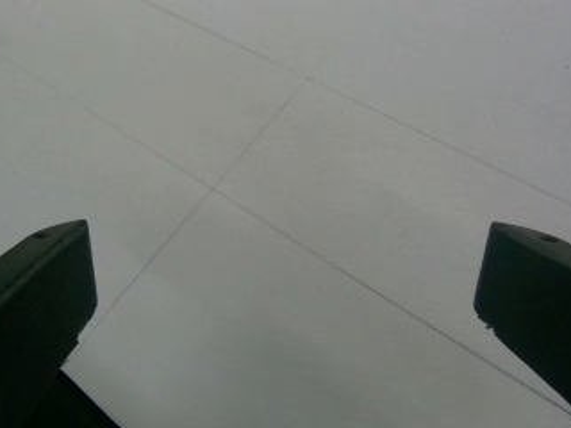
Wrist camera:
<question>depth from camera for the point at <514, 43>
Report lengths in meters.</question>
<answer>Around 0.254m.</answer>
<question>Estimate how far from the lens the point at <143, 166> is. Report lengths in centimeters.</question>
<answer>20.8cm from the camera.</answer>
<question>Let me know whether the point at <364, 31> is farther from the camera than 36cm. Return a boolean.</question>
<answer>False</answer>
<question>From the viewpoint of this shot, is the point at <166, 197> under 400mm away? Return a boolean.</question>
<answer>True</answer>
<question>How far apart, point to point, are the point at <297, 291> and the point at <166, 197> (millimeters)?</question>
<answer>Roughly 84mm.</answer>
